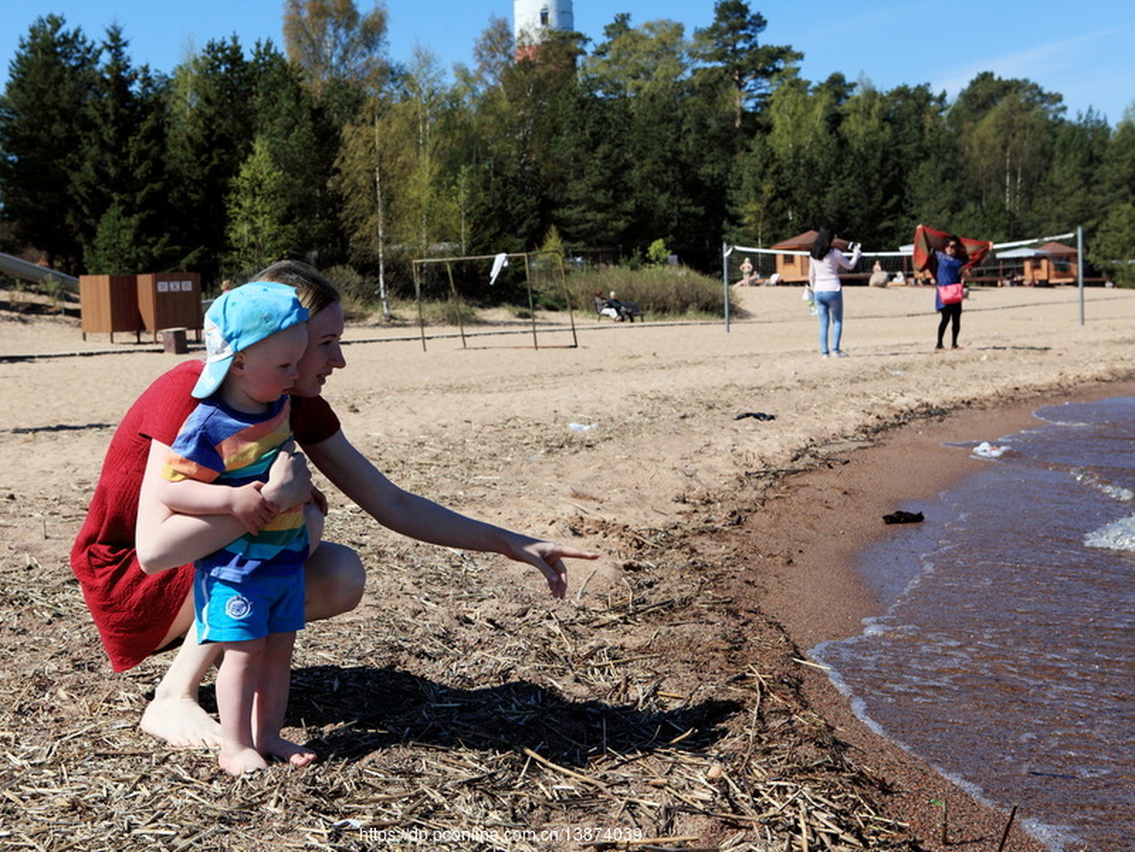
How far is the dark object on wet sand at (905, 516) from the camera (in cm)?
708.8
